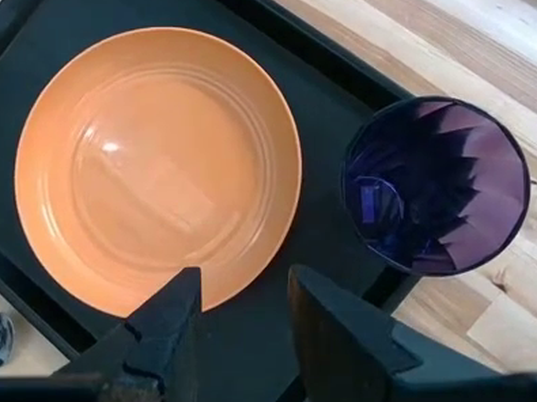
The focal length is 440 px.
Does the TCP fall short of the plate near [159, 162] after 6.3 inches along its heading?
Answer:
yes
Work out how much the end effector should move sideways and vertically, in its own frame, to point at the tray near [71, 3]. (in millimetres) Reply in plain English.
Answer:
Aligning the claw with the tray near [71, 3] in the gripper's frame takes 147 millimetres left and 94 millimetres up.
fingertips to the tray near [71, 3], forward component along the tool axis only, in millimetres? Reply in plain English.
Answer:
In the gripper's forward direction, the gap from the tips to the tray near [71, 3] measures 382 millimetres.
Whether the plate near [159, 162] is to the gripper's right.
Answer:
no
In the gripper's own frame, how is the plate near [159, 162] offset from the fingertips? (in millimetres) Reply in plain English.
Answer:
The fingertips will meet the plate near [159, 162] after a gripper-frame move of 55 millimetres left, 46 millimetres down and 297 millimetres forward.
